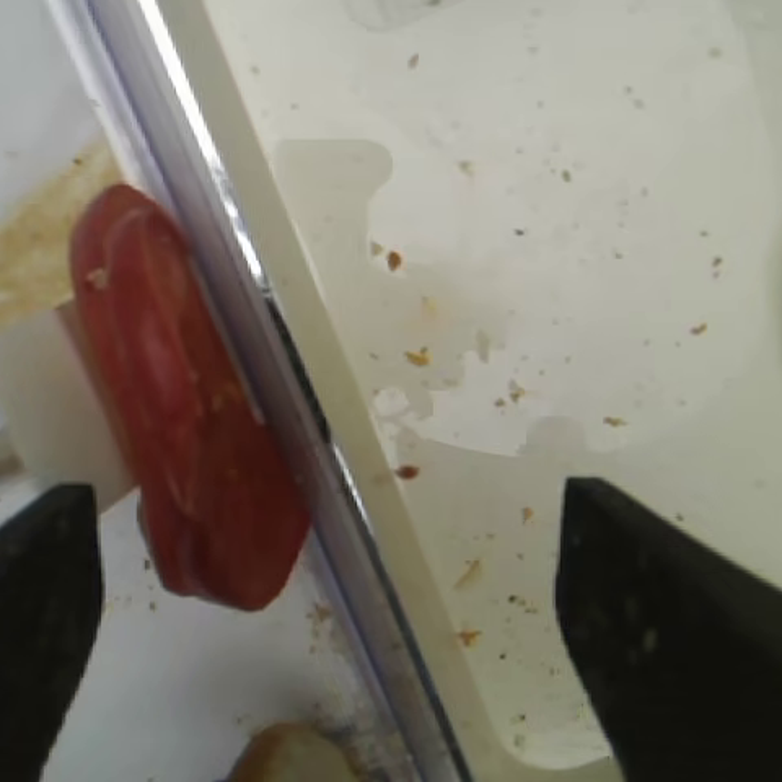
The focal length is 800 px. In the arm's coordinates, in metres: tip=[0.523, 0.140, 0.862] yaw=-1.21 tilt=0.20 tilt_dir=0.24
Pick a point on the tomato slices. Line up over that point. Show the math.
Tomato slices: at (189, 427)
Where the gripper would land: (318, 418)
Gap right in the image ≈ -0.025 m
Gap up in the image ≈ 0.010 m
Image right, in the arm's axes = (cos(yaw), sin(yaw)) = (cos(-1.21), sin(-1.21)) = (0.353, -0.936)
Image up, in the arm's axes = (-sin(yaw), cos(yaw)) = (0.936, 0.353)
Move = gap right * image right + gap up * image up = -0.025 * (0.353, -0.936) + 0.010 * (0.936, 0.353) = (0.001, 0.027) m
Goal = tip + move = (0.523, 0.140) + (0.001, 0.027) = (0.524, 0.167) m
Length of the move = sqrt(0.001^2 + 0.027^2) = 0.027 m
Lined up before the move (within 0.02 m)? 0.027 >= 0.02, so no
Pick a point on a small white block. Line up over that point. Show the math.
Small white block: at (51, 406)
Where the gripper would land: (318, 418)
Gap right in the image ≈ -0.050 m
Gap up in the image ≈ 0.014 m
Image right, in the arm's axes = (cos(yaw), sin(yaw)) = (cos(-1.21), sin(-1.21)) = (0.353, -0.936)
Image up, in the arm's axes = (-sin(yaw), cos(yaw)) = (0.936, 0.353)
Move = gap right * image right + gap up * image up = -0.050 * (0.353, -0.936) + 0.014 * (0.936, 0.353) = (-0.005, 0.052) m
Goal = tip + move = (0.523, 0.140) + (-0.005, 0.052) = (0.518, 0.192) m
Length of the move = sqrt((-0.005)^2 + 0.052^2) = 0.052 m
Lined up before the move (within 0.02 m)? 0.052 >= 0.02, so no
